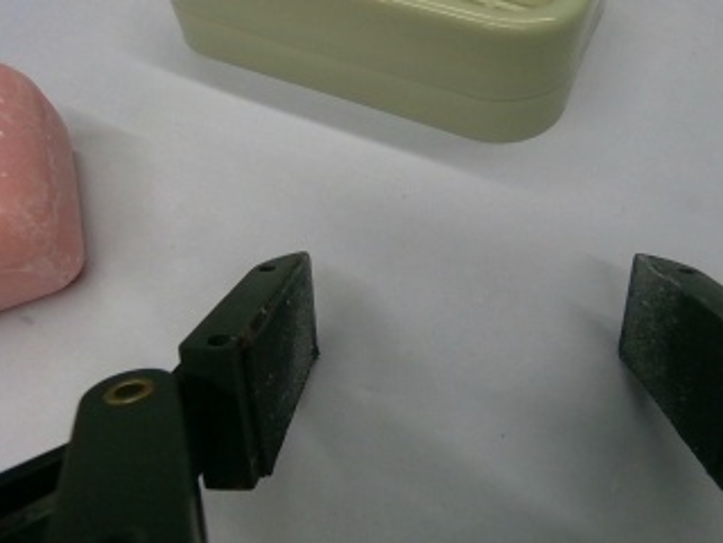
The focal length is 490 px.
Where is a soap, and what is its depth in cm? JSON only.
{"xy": [3, 188], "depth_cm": 9.4}
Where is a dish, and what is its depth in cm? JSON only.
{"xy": [403, 57], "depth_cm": 12.0}
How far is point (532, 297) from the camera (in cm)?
11.1
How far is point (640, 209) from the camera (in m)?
0.12
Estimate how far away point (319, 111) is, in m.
0.14
